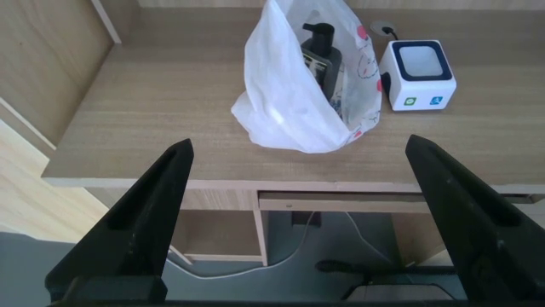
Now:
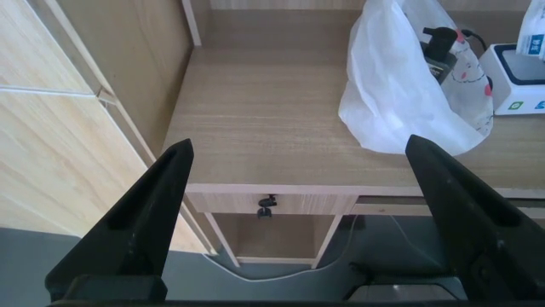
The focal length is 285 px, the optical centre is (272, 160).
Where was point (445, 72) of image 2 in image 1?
[330, 67]
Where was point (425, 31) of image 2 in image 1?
[304, 26]
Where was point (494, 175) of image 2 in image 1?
[379, 169]
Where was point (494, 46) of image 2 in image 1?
[393, 42]
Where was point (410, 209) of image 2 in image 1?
[317, 204]
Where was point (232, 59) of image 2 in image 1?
[148, 56]
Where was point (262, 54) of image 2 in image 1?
[180, 51]
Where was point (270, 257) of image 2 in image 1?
[218, 254]
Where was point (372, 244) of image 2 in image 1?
[326, 241]
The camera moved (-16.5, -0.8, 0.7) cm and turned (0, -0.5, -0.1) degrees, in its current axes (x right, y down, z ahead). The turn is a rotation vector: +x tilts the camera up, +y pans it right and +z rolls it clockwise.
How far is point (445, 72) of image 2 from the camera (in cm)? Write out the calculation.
Match in image 1: (330, 67)
Lens distortion: small
With the camera's turn undone = (330, 67) rotated by (0, 0.5, 0.1) degrees = (333, 67)
Disparity in x = 333 − 445 = -112 px
Pixels from centre = 333 − 272 = 61 px
Depth = (focal length × move right − pixels from centre × move ahead) / disparity = (285 × (-16.5) − 61 × 0.7) / (-112) = (-4702.5 − 42.7) / (-112) = -4745.2 / (-112) = 42.4 cm
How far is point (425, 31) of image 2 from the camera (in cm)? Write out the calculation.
Match in image 1: (304, 26)
Lens distortion: small
With the camera's turn undone = (304, 26) rotated by (0, 0.5, 0.1) degrees = (307, 26)
Disparity in x = 307 − 425 = -118 px
Pixels from centre = 307 − 272 = 35 px
Depth = (focal length × move right − pixels from centre × move ahead) / disparity = (285 × (-16.5) − 35 × 0.7) / (-118) = (-4702.5 − 24.5) / (-118) = -4727 / (-118) = 40.1 cm
